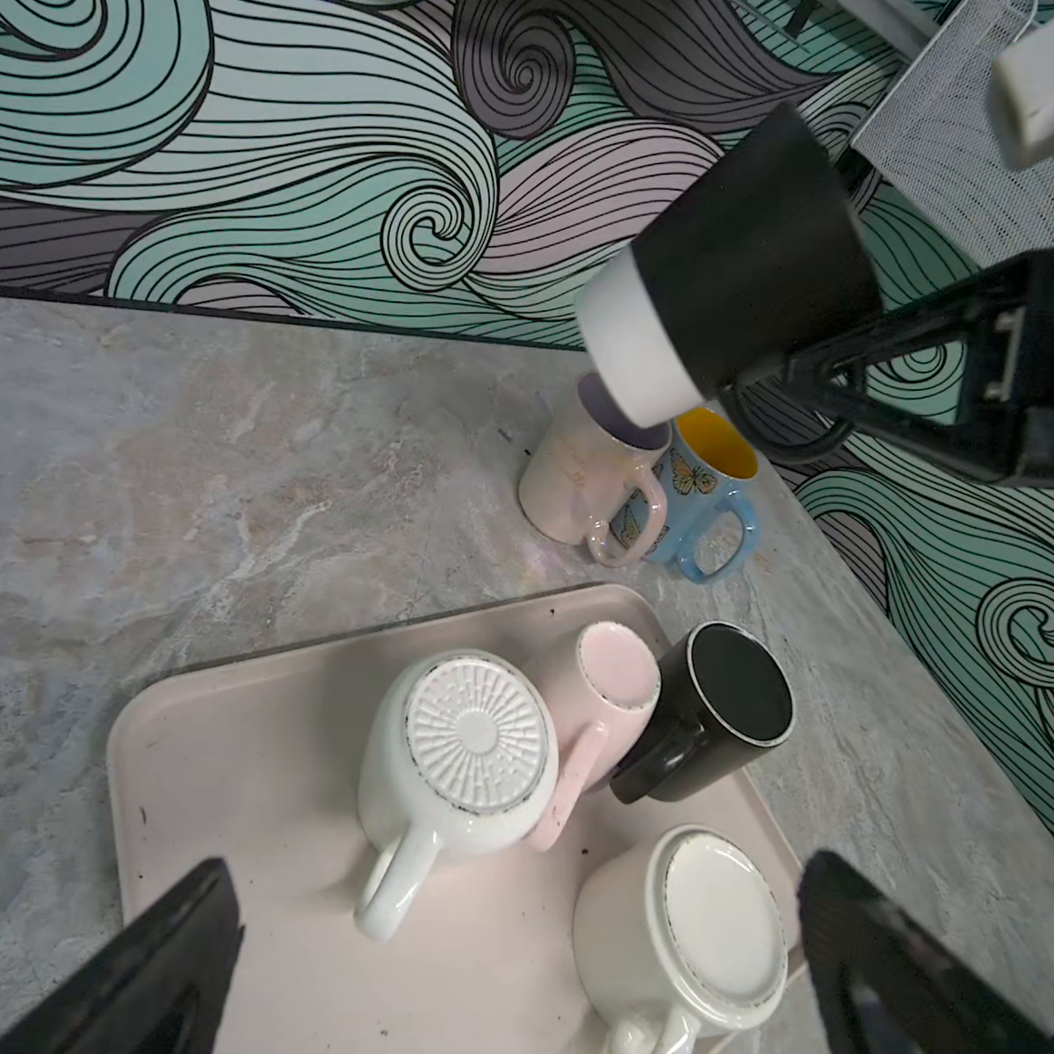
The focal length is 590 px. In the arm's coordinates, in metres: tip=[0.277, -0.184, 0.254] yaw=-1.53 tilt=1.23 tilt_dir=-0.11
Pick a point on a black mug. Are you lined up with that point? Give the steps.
Black mug: pixel (724, 715)
Going straight down, the gripper lands at: (303, 1033)
Gap right in the image ≈ 0.194 m
Gap up in the image ≈ 0.131 m
Image right, in the arm's axes = (cos(yaw), sin(yaw)) = (cos(-1.53), sin(-1.53)) = (0.041, -0.999)
Image up, in the arm's axes = (-sin(yaw), cos(yaw)) = (0.999, 0.041)
Move = gap right · image right + gap up · image up = 0.194 · (0.041, -0.999) + 0.131 · (0.999, 0.041) = (0.139, -0.188) m
Goal = tip + move = (0.277, -0.184) + (0.139, -0.188) = (0.416, -0.372) m
Length of the move = √(0.139² + (-0.188)²) = 0.234 m
Lined up (within 0.02 m)? 0.234 ≥ 0.02, so no
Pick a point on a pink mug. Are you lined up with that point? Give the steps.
Pink mug: pixel (595, 674)
Going straight down, the gripper lands at: (303, 1033)
Gap right in the image ≈ 0.107 m
Gap up in the image ≈ 0.135 m
Image right, in the arm's axes = (cos(yaw), sin(yaw)) = (cos(-1.53), sin(-1.53)) = (0.041, -0.999)
Image up, in the arm's axes = (-sin(yaw), cos(yaw)) = (0.999, 0.041)
Move = gap right · image right + gap up · image up = 0.107 · (0.041, -0.999) + 0.135 · (0.999, 0.041) = (0.139, -0.101) m
Goal = tip + move = (0.277, -0.184) + (0.139, -0.101) = (0.416, -0.285) m
Length of the move = √(0.139² + (-0.101)²) = 0.172 m
Lined up (within 0.02 m)? 0.172 ≥ 0.02, so no
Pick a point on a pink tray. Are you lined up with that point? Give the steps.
Pink tray: pixel (238, 744)
Going straight down, the gripper lands at: (303, 1033)
Gap right in the image ≈ -0.059 m
Gap up in the image ≈ 0.116 m
Image right, in the arm's axes = (cos(yaw), sin(yaw)) = (cos(-1.53), sin(-1.53)) = (0.041, -0.999)
Image up, in the arm's axes = (-sin(yaw), cos(yaw)) = (0.999, 0.041)
Move = gap right · image right + gap up · image up = -0.059 · (0.041, -0.999) + 0.116 · (0.999, 0.041) = (0.113, 0.064) m
Goal = tip + move = (0.277, -0.184) + (0.113, 0.064) = (0.390, -0.120) m
Length of the move = √(0.113² + 0.064²) = 0.130 m
Lined up (within 0.02 m)? 0.130 ≥ 0.02, so no
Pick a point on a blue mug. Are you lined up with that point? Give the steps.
Blue mug: pixel (689, 477)
Going straight down, the gripper lands at: (303, 1033)
Gap right in the image ≈ 0.218 m
Gap up in the image ≈ 0.329 m
Image right, in the arm's axes = (cos(yaw), sin(yaw)) = (cos(-1.53), sin(-1.53)) = (0.041, -0.999)
Image up, in the arm's axes = (-sin(yaw), cos(yaw)) = (0.999, 0.041)
Move = gap right · image right + gap up · image up = 0.218 · (0.041, -0.999) + 0.329 · (0.999, 0.041) = (0.338, -0.204) m
Goal = tip + move = (0.277, -0.184) + (0.338, -0.204) = (0.615, -0.388) m
Length of the move = √(0.338² + (-0.204)²) = 0.395 m
Lined up (within 0.02 m)? 0.395 ≥ 0.02, so no
